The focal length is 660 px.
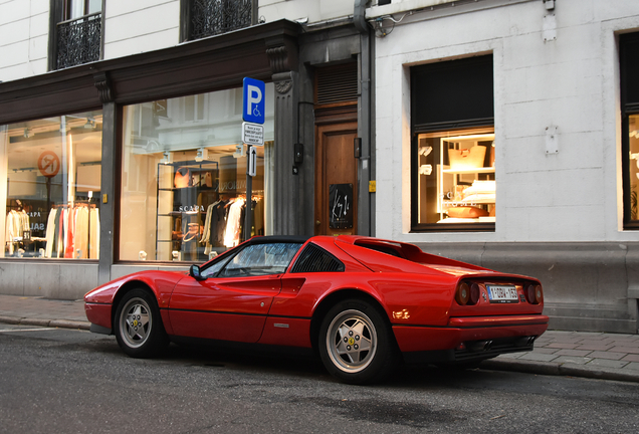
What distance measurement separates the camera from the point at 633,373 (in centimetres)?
576

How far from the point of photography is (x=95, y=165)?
1490 centimetres

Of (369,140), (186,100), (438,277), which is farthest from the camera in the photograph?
(186,100)

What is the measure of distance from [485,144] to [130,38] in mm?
8002

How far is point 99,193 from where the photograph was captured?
1467 centimetres

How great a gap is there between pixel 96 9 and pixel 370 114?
7784 mm

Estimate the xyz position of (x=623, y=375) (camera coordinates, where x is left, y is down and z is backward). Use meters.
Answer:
(-2.63, 1.37, -5.75)

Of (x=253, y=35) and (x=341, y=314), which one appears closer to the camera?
(x=341, y=314)

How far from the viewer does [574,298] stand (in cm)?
874

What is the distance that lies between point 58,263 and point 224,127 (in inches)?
197

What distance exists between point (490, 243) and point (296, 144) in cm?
386

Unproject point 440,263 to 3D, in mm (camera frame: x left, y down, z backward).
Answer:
(-1119, 432, -6141)

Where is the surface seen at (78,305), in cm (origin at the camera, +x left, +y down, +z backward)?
(456, 168, -1259)

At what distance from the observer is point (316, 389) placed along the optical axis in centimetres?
525

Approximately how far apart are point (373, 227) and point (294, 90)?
286cm

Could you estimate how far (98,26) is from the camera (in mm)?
14797

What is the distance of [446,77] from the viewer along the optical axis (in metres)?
10.5

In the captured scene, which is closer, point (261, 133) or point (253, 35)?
point (261, 133)

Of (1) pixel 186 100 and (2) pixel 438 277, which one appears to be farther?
(1) pixel 186 100

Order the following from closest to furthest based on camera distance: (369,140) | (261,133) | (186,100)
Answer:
(261,133) < (369,140) < (186,100)

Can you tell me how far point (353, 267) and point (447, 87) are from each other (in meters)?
5.73

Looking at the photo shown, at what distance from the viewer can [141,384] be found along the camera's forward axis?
5.40 meters

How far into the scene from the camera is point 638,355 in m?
6.66
